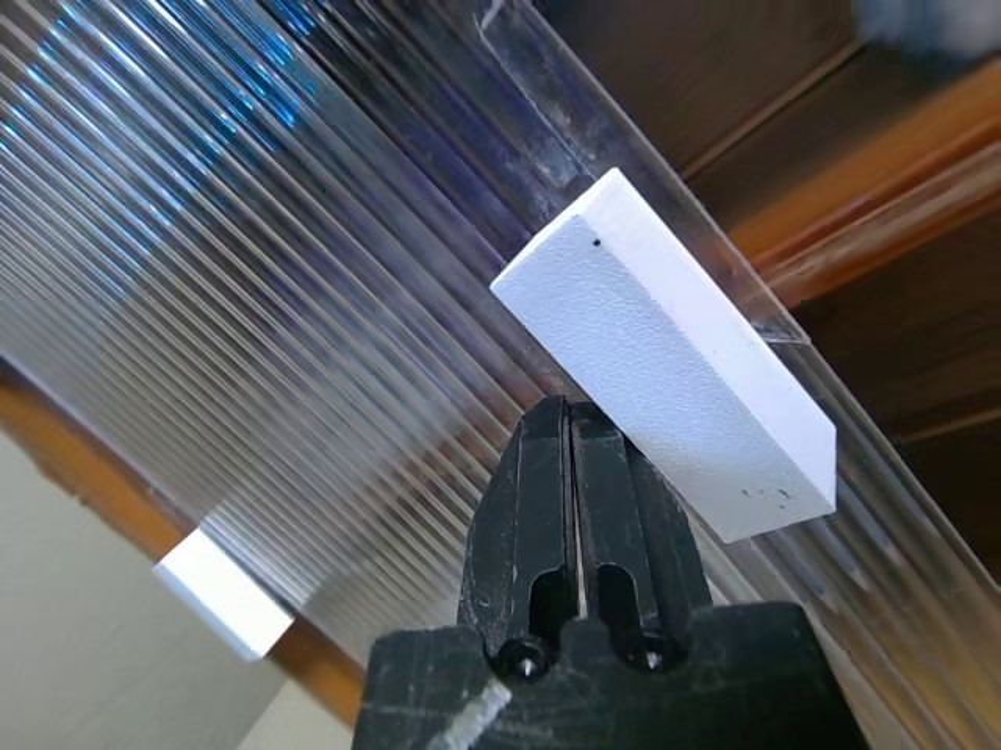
The white handle, length end to end? Give it in centimetres. Return JSON. Answer: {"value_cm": 5.7}
need width of the white handle
Give it in centimetres. Return JSON. Answer: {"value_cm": 2.5}
